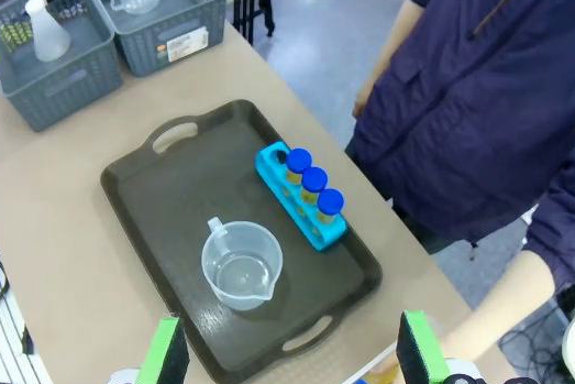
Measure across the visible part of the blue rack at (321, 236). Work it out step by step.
Actual span ≈ 17.3 cm
Edges: (263, 149), (335, 241)
Span in the image = sqrt((335 - 263)^2 + (241 - 149)^2) = 117 px
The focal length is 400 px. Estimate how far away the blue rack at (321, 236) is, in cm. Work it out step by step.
Depth = focal length * actual span / span in the image = 400 * 17.3 / 117 = 59.1 cm
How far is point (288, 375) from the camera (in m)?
0.525
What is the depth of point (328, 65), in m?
1.991
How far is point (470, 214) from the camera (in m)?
0.625
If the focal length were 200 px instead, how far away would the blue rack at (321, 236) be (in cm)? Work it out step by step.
Depth = focal length * actual span / span in the image = 200 * 17.3 / 117 = 29.6 cm
